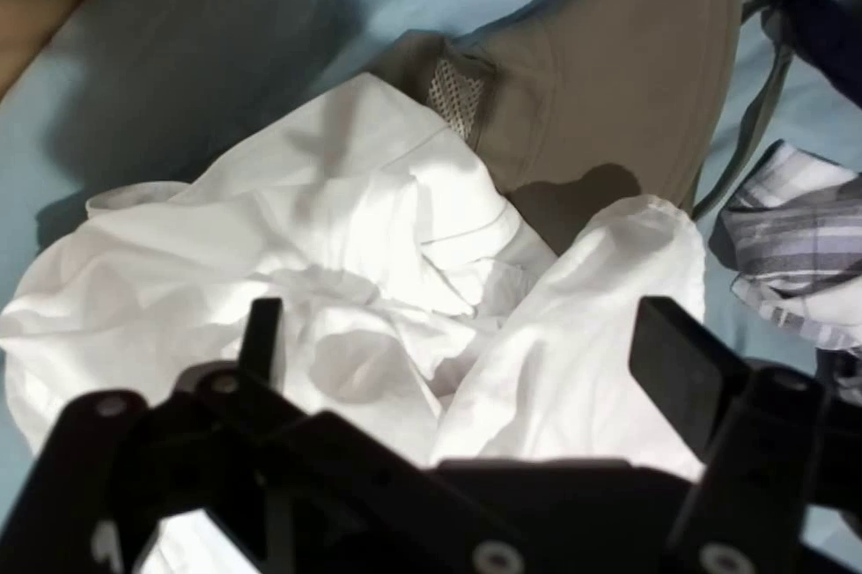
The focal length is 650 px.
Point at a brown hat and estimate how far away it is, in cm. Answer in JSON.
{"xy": [578, 92], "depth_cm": 30.4}
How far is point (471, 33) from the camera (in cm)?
30.4
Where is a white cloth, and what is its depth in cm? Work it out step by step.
Position in the image: (457, 334)
Edges: (40, 255), (702, 283)
Size in pixels = √((702 - 40)² + (283 - 255)²) = 663 px
Physical size ≈ 27.4 cm
Depth = focal length × physical size / size in pixels = 650 × 27.4 / 663 = 26.9 cm
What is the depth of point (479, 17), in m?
0.302
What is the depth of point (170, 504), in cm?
11.4
